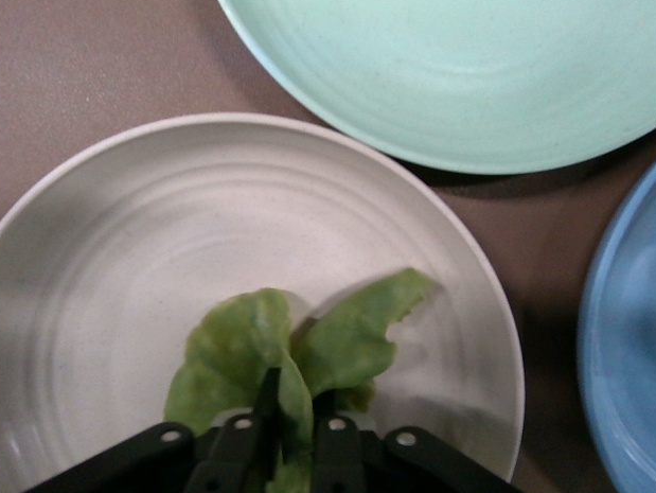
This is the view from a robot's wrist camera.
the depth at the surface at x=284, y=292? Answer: That's 15.6 cm.
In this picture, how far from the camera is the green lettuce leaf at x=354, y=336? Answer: Approximately 14.4 cm.
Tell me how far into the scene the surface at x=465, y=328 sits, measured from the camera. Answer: Depth: 14.9 cm.
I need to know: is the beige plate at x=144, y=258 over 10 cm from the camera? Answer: yes
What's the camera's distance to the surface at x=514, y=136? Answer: Roughly 14.2 cm.
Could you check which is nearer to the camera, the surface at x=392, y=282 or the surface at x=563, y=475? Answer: Looks like the surface at x=392, y=282.
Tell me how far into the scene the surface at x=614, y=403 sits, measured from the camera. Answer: That's 16.2 cm.
